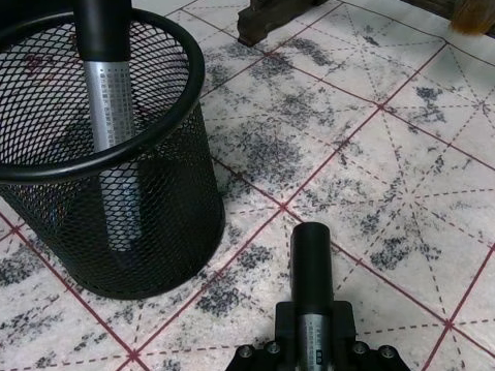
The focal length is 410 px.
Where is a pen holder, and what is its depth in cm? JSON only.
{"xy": [151, 206], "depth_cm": 14.8}
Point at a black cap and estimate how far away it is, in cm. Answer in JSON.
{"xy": [105, 31], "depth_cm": 14.4}
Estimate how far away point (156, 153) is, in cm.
13.5
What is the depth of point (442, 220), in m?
0.218
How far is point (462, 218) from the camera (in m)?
0.219
